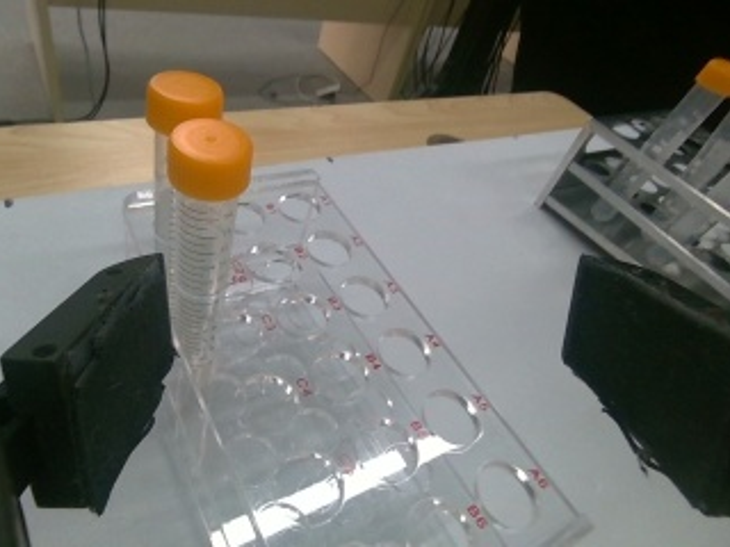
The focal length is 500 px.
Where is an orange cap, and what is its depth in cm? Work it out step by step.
Pixel: (183, 94)
Opposite edges: (147, 102), (222, 102)
Size in the image = 222 − 147 = 75 px
Actual size ≈ 2.0 cm
Depth = focal length × actual size / size in the image = 500 × 2.0 / 75 = 13.3 cm
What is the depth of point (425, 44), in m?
1.802
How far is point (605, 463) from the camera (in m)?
0.226
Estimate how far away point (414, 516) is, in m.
0.121
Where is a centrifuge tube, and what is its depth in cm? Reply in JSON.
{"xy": [211, 147], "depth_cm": 11.9}
